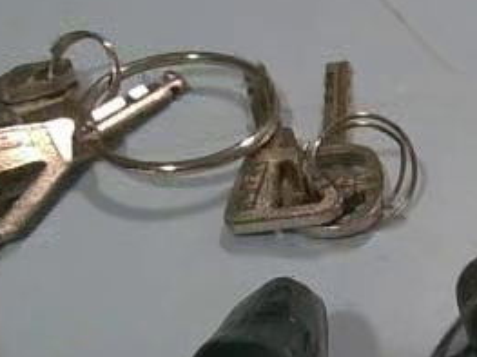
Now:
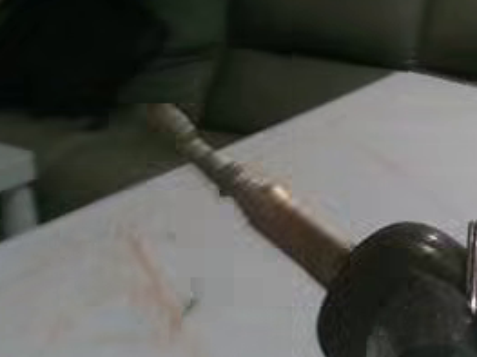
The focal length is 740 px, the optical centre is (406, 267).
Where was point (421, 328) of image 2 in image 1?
on the gripper
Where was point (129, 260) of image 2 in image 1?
out of view
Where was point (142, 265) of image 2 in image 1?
out of view
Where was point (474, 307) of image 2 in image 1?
on the gripper
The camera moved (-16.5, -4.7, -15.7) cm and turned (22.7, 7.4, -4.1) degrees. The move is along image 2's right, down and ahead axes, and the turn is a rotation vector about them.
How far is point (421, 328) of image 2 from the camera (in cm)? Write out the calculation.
Same point in image 1: it moves with the camera, so can't triangulate
Depth ≈ 7.9 cm
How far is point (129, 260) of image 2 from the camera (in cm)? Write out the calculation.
Same point in image 1: out of view, so can't triangulate
Depth ≈ 38.9 cm
